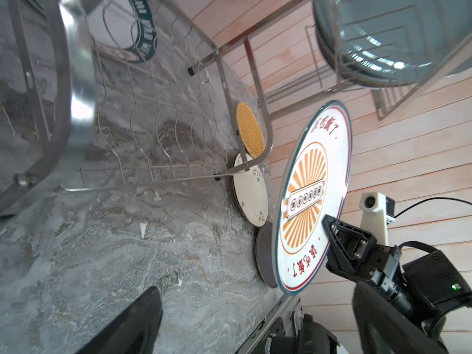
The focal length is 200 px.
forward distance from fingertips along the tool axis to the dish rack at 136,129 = 23.1 centimetres
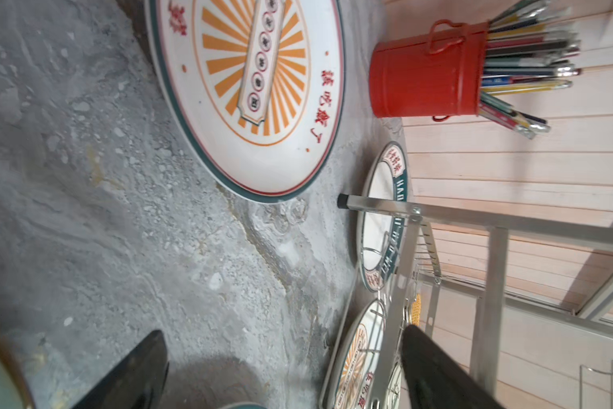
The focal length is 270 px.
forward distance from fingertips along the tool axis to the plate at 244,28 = 12.8 centimetres
